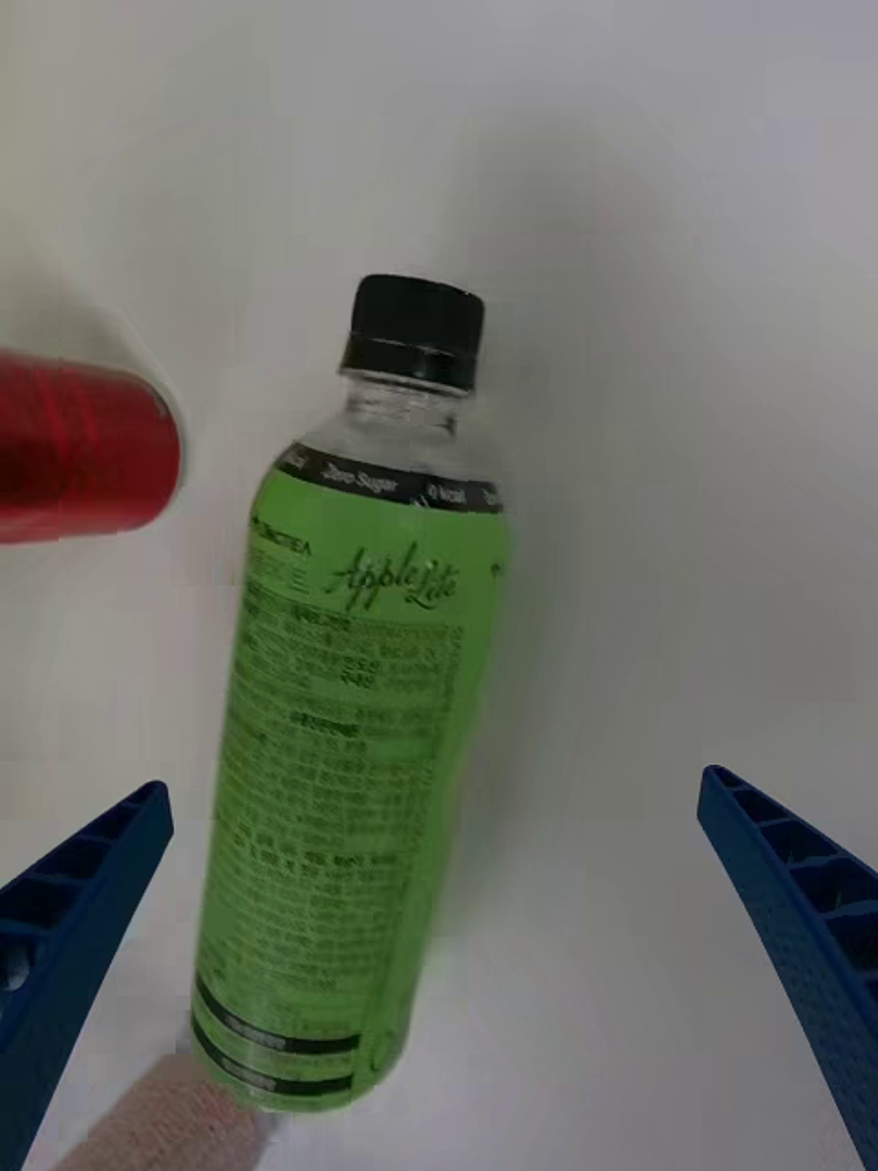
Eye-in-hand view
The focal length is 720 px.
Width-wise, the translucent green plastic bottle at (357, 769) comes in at 58 millimetres.
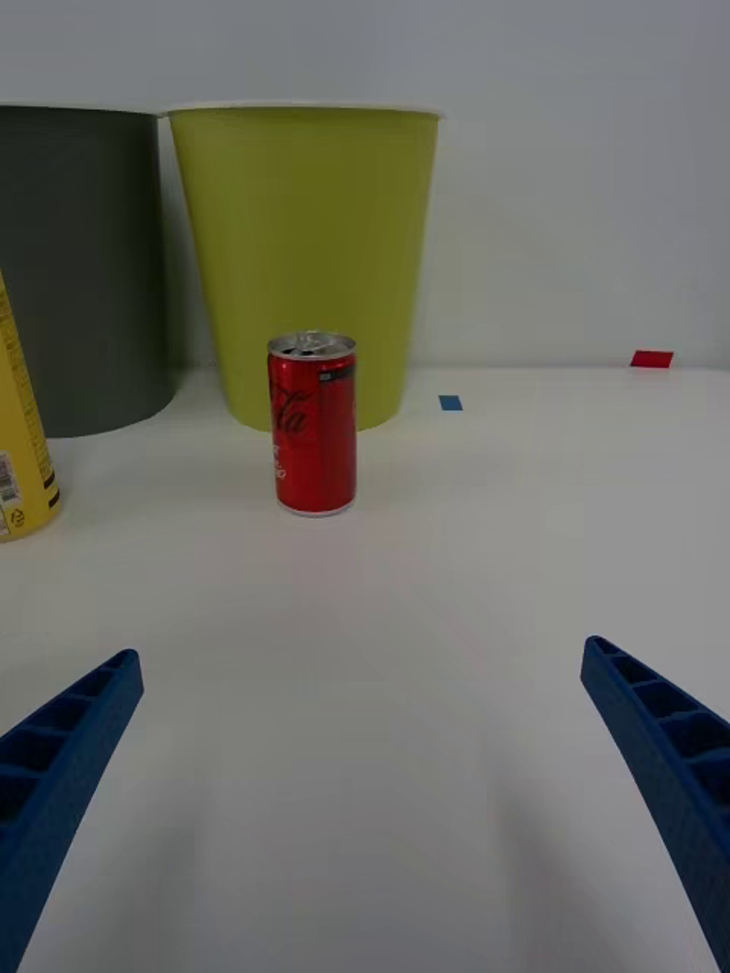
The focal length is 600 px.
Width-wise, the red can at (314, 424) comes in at 50 millimetres.
